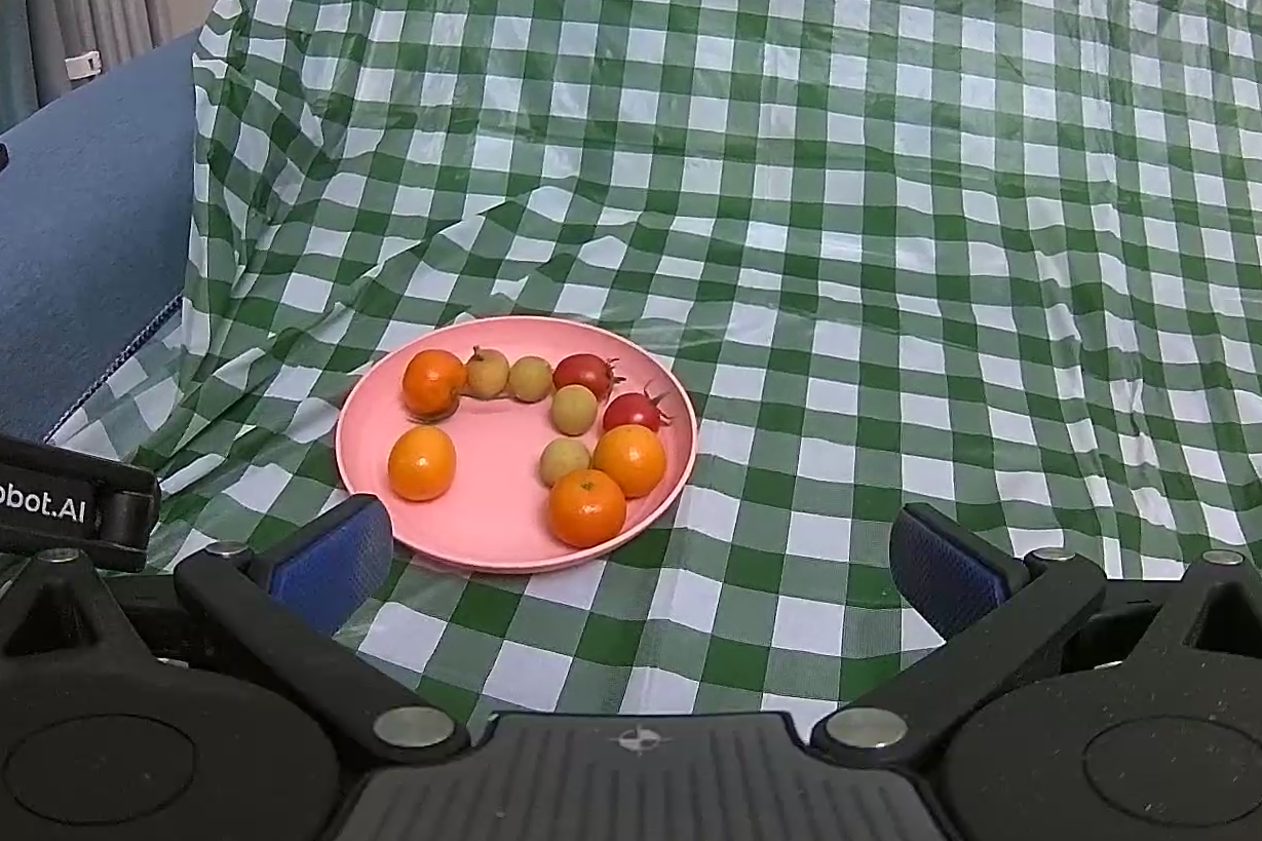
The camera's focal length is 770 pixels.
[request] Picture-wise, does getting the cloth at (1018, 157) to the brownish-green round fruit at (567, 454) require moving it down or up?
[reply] down
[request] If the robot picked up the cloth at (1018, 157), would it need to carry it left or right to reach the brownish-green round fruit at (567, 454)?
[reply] left
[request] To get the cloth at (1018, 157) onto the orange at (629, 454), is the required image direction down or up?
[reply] down
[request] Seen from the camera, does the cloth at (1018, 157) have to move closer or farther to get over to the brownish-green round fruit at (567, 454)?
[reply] closer
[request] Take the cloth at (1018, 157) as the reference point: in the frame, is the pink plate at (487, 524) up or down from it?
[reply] down
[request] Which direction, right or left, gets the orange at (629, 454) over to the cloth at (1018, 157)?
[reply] right
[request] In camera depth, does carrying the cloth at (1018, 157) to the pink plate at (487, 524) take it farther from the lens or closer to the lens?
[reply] closer
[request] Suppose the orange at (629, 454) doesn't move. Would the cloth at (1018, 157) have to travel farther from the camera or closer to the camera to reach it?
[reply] closer
